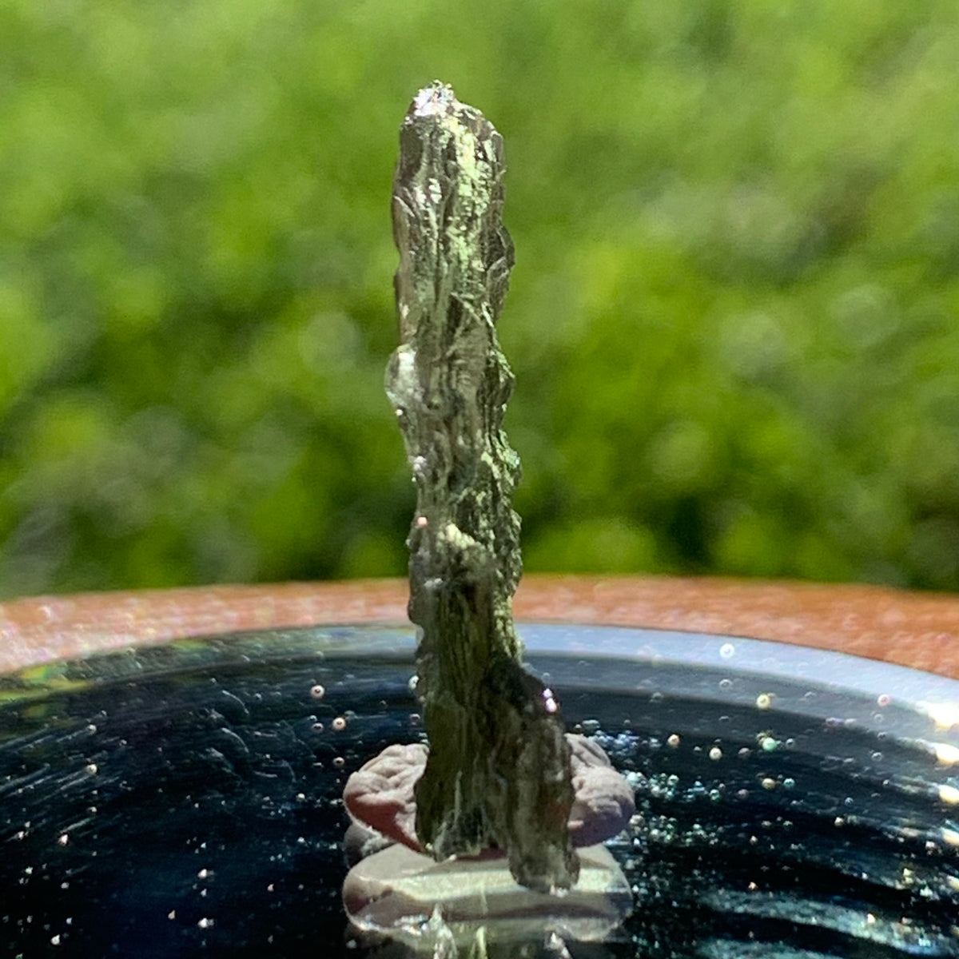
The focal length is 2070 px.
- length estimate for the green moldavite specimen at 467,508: 2.8cm.
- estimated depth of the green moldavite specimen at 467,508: 7.2cm.
